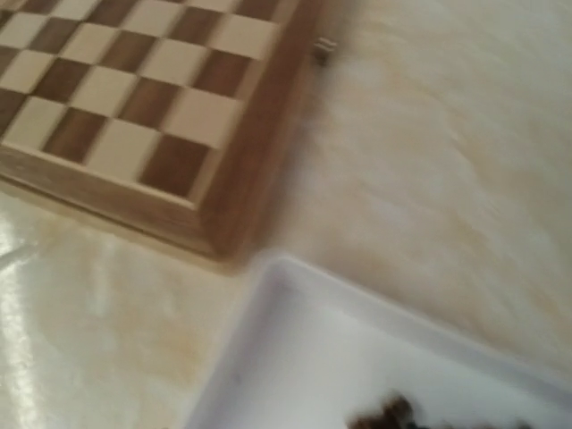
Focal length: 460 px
Camera distance of point <407, 231> (millimetres)? I'd say 227 millimetres.
depth from camera for point <246, 265>
(Unit: millimetres) Approximately 221 millimetres.
From where this photo was taken, how far away is point <212, 169> (millimetres)? Estimated at 216 millimetres.
